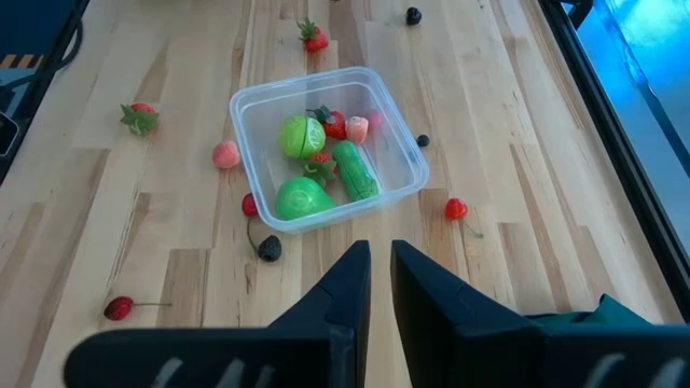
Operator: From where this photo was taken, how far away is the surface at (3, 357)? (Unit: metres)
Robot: 0.299 metres
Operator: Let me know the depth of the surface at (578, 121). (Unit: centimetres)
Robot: 49.0 centimetres
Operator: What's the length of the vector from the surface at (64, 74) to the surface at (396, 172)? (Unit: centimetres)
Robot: 43.6 centimetres
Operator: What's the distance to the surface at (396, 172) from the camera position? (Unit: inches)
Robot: 16.3 inches
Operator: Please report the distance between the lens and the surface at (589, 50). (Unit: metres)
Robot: 0.610 metres
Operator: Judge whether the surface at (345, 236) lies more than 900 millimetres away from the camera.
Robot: no
